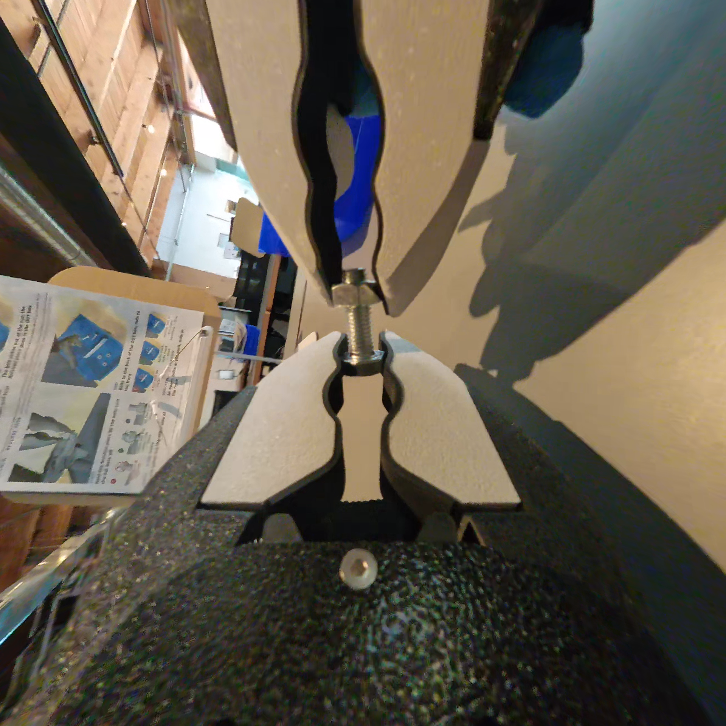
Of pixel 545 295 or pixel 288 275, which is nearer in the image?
pixel 545 295

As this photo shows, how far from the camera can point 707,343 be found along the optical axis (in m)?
0.074

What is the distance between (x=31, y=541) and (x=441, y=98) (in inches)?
274.83

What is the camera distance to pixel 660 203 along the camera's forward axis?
0.087 meters

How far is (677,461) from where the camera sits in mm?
75

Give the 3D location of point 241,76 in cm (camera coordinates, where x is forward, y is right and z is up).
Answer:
(8.0, -3.2, 7.5)

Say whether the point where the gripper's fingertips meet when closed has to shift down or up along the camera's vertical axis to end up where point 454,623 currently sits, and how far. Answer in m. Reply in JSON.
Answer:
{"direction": "down", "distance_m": 0.048}

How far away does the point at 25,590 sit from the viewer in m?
3.495

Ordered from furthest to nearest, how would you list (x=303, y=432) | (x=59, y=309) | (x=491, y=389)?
(x=59, y=309) → (x=491, y=389) → (x=303, y=432)

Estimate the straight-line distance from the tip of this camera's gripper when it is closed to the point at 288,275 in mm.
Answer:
1956

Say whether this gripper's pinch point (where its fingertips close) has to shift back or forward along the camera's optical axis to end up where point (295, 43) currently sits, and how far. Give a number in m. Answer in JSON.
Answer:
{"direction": "back", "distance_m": 0.071}

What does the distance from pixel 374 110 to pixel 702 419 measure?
0.141 metres

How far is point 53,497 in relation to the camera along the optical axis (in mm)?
411

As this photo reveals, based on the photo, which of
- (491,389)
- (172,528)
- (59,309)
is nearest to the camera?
(172,528)

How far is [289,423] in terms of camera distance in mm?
81

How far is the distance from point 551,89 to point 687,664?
14.4 cm

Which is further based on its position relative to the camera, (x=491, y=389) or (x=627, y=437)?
(x=491, y=389)

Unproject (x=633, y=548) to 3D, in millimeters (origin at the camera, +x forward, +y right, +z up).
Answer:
(79, 71, -48)

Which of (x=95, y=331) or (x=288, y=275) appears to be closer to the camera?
(x=95, y=331)

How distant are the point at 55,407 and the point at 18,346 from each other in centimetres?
9.8

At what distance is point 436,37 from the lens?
0.061 metres

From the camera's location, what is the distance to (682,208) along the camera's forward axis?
83 mm

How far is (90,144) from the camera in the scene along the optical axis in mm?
4360

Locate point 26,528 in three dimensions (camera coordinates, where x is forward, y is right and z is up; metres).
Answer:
(3.994, -4.415, -2.169)

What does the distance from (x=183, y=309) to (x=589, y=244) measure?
529 mm

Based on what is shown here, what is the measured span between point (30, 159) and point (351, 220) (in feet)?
13.125

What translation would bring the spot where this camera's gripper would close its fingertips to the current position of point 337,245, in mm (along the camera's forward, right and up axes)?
(-34, -9, 31)
